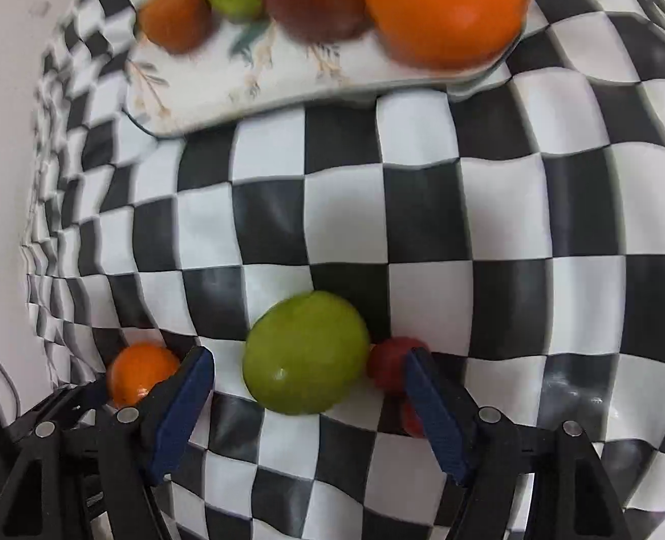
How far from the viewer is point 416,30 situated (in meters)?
0.102

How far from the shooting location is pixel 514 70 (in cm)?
11.3

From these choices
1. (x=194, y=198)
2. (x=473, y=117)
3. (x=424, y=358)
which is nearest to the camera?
(x=424, y=358)

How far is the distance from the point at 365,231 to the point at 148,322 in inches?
5.89

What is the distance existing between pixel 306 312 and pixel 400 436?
0.075 m

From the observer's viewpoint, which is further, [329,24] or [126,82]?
[126,82]

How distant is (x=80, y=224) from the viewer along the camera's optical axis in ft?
0.605

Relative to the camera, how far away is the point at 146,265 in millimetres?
164

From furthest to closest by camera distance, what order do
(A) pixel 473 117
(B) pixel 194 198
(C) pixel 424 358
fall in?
(B) pixel 194 198
(A) pixel 473 117
(C) pixel 424 358

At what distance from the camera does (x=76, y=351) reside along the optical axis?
0.726 ft

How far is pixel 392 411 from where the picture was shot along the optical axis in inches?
5.31

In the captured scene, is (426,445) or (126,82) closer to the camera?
(426,445)

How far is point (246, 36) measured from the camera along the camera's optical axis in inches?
6.49

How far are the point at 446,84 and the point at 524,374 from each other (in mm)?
139

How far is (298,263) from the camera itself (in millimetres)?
143

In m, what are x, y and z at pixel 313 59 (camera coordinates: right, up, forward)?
(-0.009, 0.126, 0.156)

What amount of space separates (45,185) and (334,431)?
0.357m

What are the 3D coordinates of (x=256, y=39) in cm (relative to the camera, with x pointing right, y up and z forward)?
(-4.8, 15.5, 16.4)

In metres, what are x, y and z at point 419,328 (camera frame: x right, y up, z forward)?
(0.038, -0.025, 0.131)

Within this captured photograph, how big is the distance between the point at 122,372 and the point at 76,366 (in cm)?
17.1

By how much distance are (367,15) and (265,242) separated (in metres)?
0.137

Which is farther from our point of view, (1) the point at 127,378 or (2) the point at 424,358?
(1) the point at 127,378

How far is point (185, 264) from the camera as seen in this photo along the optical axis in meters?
0.157
